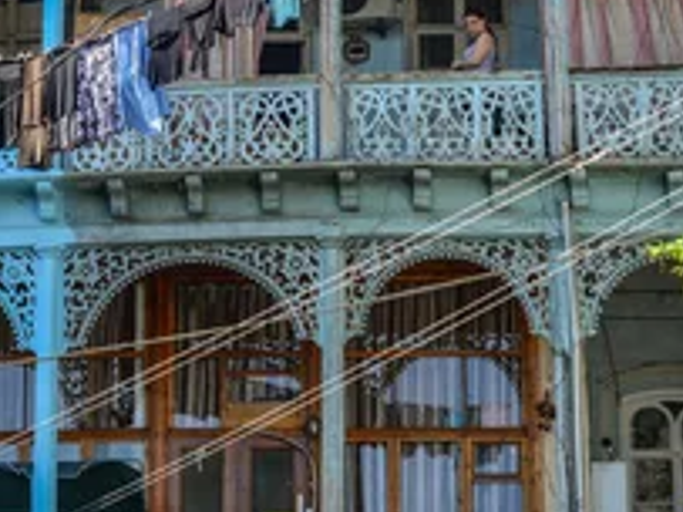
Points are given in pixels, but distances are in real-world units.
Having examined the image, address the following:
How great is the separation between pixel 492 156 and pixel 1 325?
4.59m

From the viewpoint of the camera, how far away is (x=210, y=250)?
71.0ft

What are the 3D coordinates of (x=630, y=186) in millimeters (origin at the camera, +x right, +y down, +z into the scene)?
(2167, -520, 21428)

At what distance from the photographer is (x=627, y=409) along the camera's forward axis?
23.1 meters

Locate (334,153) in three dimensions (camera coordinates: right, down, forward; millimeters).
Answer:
(-51, -776, 21444)

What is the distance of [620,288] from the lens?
76.3ft

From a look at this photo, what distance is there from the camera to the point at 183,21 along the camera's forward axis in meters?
19.0

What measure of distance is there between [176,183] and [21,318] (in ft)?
5.16

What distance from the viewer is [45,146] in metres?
20.1

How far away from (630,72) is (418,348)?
115 inches

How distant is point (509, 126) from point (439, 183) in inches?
27.0

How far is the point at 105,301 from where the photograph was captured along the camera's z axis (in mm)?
21512

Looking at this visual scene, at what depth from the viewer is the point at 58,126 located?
65.9 feet

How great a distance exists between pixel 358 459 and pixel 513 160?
2944 millimetres

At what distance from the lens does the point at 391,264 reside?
21290 millimetres

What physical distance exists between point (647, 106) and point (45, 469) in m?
5.30

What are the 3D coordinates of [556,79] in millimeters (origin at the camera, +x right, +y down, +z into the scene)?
(1618, -1331, 21435)

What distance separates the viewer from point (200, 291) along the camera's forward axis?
76.3ft
